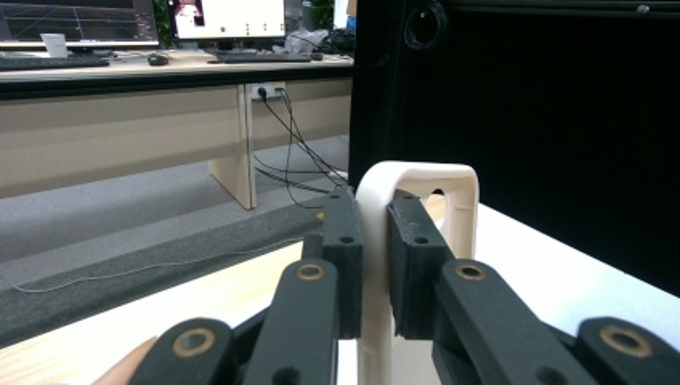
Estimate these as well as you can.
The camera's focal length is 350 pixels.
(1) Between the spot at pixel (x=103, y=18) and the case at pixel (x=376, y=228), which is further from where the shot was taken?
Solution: the spot at pixel (x=103, y=18)
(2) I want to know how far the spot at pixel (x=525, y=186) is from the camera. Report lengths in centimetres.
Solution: around 112 cm
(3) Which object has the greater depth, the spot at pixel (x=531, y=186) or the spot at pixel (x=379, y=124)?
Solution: the spot at pixel (x=379, y=124)
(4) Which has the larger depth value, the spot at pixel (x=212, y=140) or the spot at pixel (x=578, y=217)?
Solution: the spot at pixel (x=212, y=140)
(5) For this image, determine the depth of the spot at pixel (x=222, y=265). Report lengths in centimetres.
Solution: around 144 cm
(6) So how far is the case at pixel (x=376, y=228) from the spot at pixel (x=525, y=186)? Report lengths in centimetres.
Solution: around 117 cm
